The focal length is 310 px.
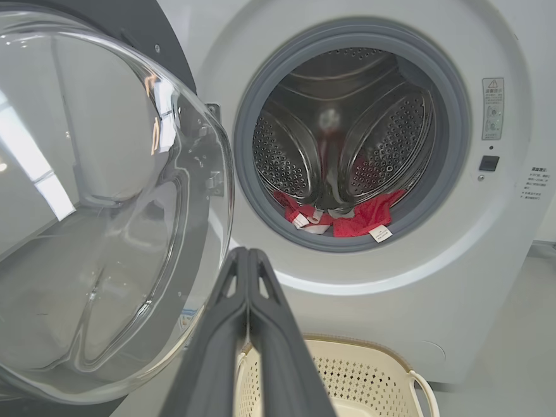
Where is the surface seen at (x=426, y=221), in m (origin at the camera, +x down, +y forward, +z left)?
(0.022, 0.500, -0.228)

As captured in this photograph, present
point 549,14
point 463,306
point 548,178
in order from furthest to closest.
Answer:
point 463,306 > point 548,178 > point 549,14

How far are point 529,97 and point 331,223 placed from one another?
308 mm

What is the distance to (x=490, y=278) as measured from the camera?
1.660 ft

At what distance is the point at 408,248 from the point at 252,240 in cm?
25.4

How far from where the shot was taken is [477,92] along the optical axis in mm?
423

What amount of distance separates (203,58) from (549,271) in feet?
4.13

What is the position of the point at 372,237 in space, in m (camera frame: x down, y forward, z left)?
(0.047, 0.506, -0.148)

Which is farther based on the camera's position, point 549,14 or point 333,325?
point 333,325

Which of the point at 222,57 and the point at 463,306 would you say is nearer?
the point at 222,57

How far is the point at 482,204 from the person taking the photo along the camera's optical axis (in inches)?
18.86

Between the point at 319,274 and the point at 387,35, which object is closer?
the point at 387,35

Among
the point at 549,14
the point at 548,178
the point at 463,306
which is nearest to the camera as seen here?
the point at 549,14

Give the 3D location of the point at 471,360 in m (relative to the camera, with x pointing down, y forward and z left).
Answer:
(0.280, 0.576, -0.356)

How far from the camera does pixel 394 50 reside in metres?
0.41

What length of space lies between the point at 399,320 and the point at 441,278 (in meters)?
0.10

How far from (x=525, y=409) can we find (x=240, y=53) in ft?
2.66

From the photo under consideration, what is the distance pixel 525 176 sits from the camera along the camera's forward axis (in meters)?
0.44

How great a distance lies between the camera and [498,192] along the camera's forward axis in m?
0.47

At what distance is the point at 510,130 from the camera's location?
0.44m

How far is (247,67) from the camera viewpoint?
43.9cm

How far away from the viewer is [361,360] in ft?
1.79

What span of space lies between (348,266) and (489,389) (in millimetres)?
419
